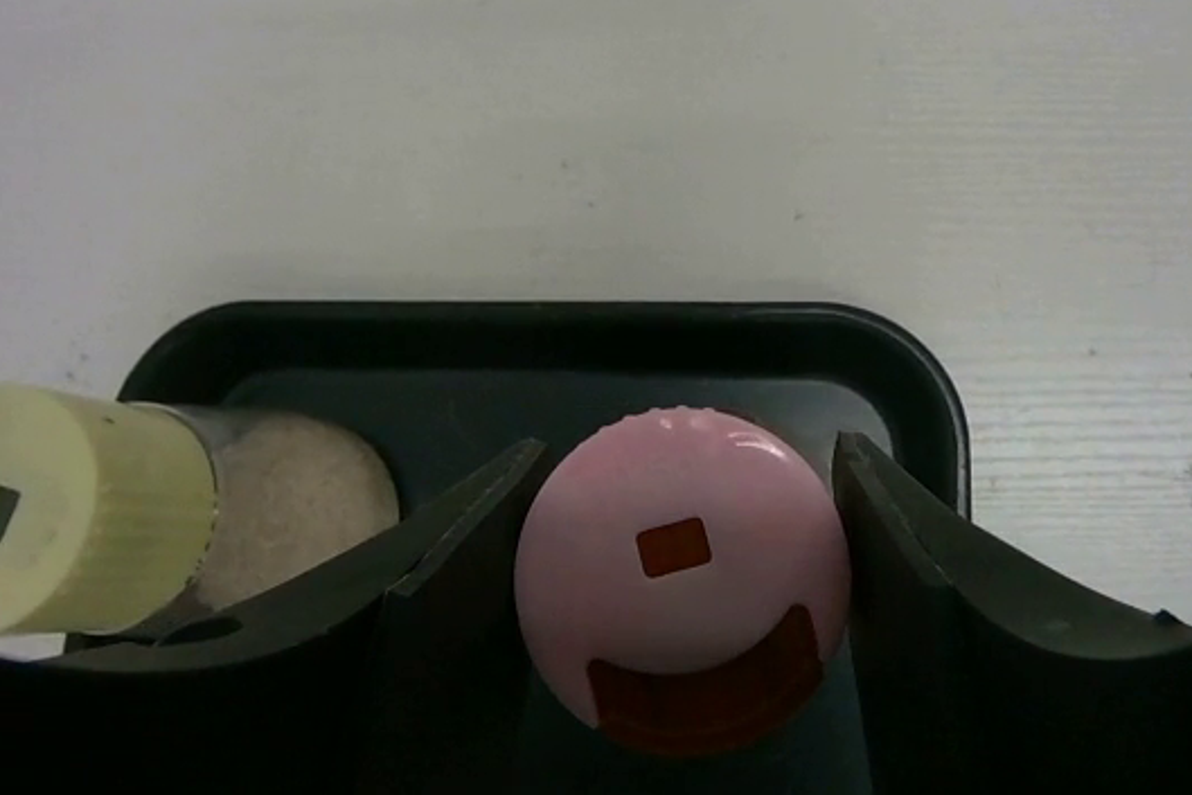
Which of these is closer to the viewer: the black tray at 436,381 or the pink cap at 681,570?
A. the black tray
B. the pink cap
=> B
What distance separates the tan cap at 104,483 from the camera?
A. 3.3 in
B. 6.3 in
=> B
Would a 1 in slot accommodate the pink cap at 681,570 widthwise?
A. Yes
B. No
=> B
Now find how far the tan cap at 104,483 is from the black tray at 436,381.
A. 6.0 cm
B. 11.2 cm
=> B
